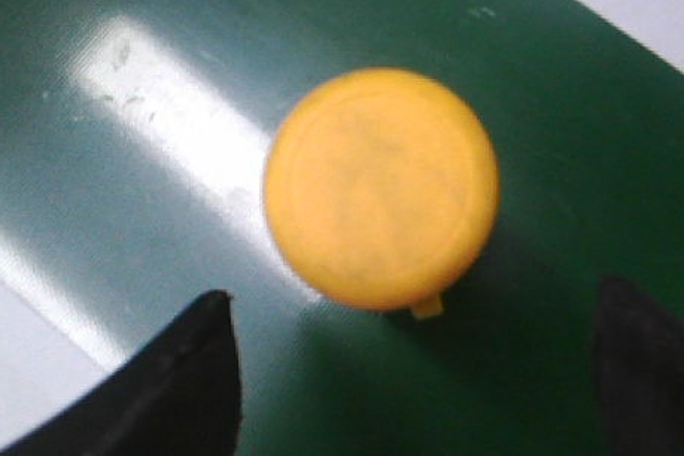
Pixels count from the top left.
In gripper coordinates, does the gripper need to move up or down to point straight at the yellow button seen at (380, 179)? up
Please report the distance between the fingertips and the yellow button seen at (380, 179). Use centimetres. 2.7 centimetres
